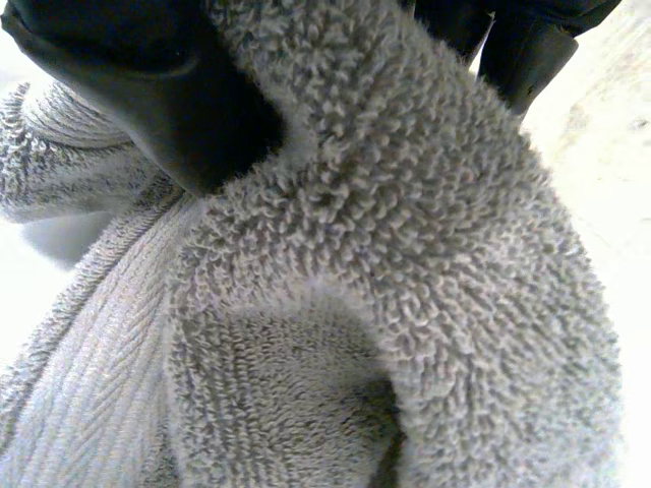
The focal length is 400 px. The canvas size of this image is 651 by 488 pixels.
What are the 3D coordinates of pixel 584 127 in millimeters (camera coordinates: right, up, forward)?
(397, 171, 601)

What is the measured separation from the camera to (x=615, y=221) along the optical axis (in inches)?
23.08

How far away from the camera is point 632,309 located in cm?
48.0

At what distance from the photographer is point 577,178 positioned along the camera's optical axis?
0.616 meters

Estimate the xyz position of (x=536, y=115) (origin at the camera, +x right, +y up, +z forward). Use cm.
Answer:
(34.9, 20.4, 64.6)

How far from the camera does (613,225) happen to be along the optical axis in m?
0.589

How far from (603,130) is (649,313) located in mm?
268

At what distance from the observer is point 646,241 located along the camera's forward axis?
1.848 feet

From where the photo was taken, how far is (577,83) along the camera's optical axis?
0.600 metres

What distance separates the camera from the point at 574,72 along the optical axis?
0.600 meters

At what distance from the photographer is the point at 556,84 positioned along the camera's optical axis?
0.618m

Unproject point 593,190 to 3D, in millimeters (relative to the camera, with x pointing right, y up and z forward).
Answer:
(412, 76, 602)

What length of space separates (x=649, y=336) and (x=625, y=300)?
52mm

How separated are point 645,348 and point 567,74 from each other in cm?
41.3

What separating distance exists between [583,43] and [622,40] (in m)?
0.047

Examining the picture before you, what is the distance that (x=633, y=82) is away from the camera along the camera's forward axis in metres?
0.552
